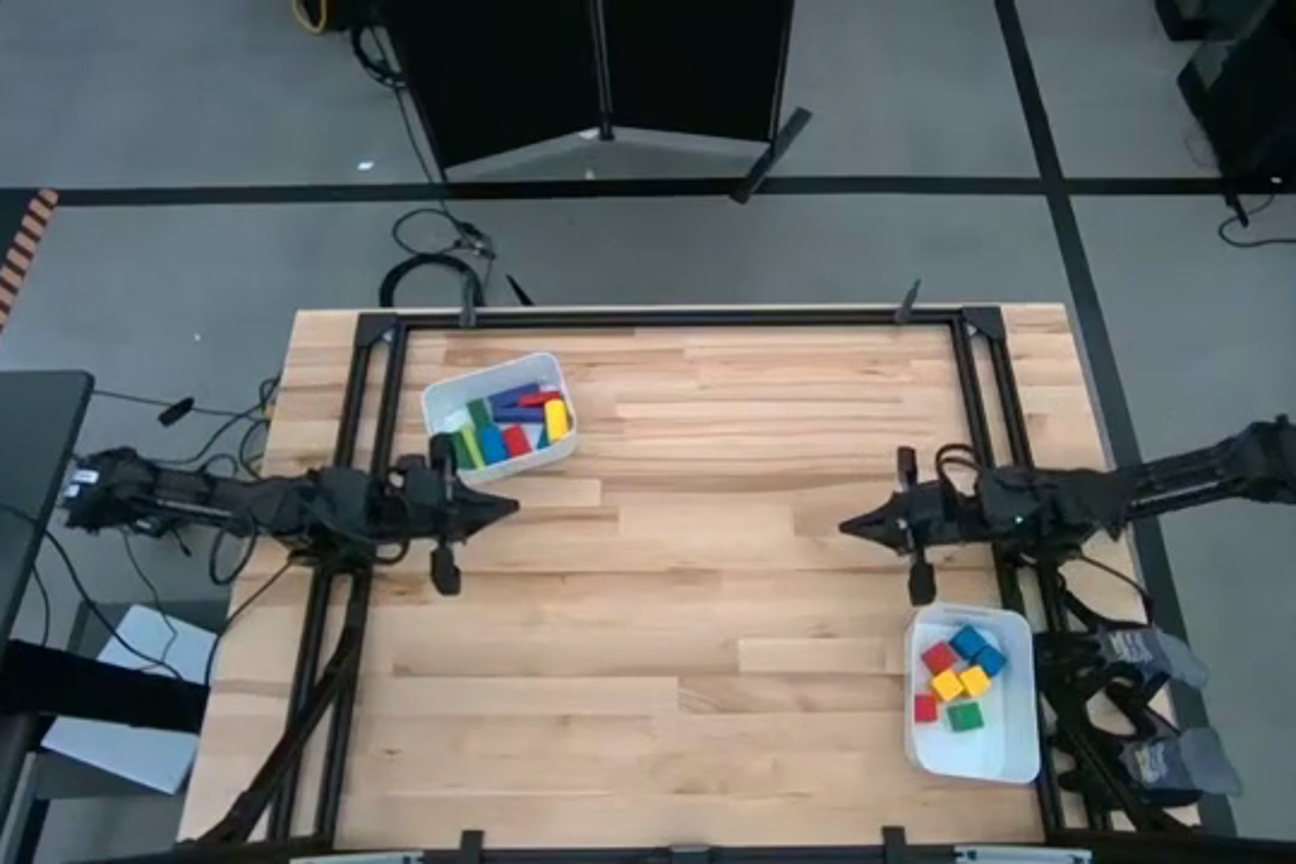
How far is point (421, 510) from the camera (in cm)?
83.0
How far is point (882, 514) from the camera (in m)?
0.912
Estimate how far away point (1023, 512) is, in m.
0.787
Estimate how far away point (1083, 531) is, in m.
0.845
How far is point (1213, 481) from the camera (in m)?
0.805
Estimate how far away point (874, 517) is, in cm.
91.5
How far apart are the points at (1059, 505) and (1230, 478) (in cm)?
16.6
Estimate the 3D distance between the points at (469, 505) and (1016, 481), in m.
0.612
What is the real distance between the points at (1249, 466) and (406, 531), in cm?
90.9
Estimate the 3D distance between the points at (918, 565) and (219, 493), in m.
0.787
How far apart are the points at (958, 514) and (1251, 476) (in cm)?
29.1
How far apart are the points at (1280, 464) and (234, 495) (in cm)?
115.3
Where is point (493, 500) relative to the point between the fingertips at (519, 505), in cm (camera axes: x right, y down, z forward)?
-2.9, -0.7, -1.1
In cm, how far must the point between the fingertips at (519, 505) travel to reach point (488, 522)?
4.1
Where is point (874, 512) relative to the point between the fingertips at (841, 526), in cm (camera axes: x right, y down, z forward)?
3.7, -1.9, -1.6
